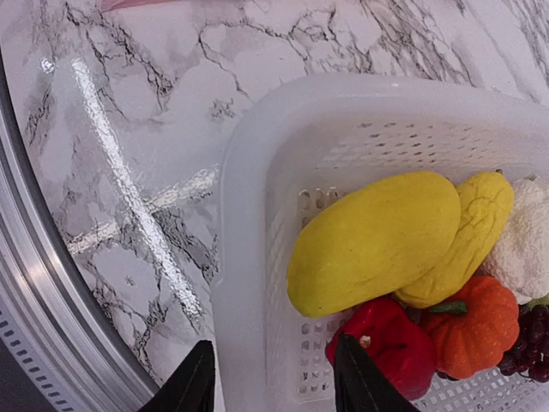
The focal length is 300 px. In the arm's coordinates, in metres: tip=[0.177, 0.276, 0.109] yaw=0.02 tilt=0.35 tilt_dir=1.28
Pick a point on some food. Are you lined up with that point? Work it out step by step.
Food: pixel (399, 347)
Going straight down, the gripper lands at: (252, 261)
Error right in the image ≈ 0.081 m
Error up in the image ≈ -0.042 m
Image right, in the arm's axes = (cos(yaw), sin(yaw)) = (cos(0.02), sin(0.02)) = (1.000, 0.020)
Image up, in the arm's axes = (-sin(yaw), cos(yaw)) = (-0.020, 1.000)
Move = error right × image right + error up × image up = 0.081 × (1.000, 0.020) + (-0.042) × (-0.020, 1.000) = (0.082, -0.040) m
Goal = tip + move = (0.177, 0.276) + (0.082, -0.040) = (0.259, 0.236) m
Distance to move = √(0.082² + (-0.040)²) = 0.091 m
Lined up (within 0.02 m)? 0.091 ≥ 0.02, so no
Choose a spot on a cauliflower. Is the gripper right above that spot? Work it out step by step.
Cauliflower: pixel (517, 261)
Going straight down, the gripper lands at: (252, 261)
Error right in the image ≈ 0.193 m
Error up in the image ≈ -0.003 m
Image right, in the arm's axes = (cos(yaw), sin(yaw)) = (cos(0.02), sin(0.02)) = (1.000, 0.020)
Image up, in the arm's axes = (-sin(yaw), cos(yaw)) = (-0.020, 1.000)
Move = error right × image right + error up × image up = 0.193 × (1.000, 0.020) + (-0.003) × (-0.020, 1.000) = (0.193, 0.001) m
Goal = tip + move = (0.177, 0.276) + (0.193, 0.001) = (0.370, 0.277) m
Distance to move = √(0.193² + 0.001²) = 0.193 m
Lined up (within 0.02 m)? 0.193 ≥ 0.02, so no
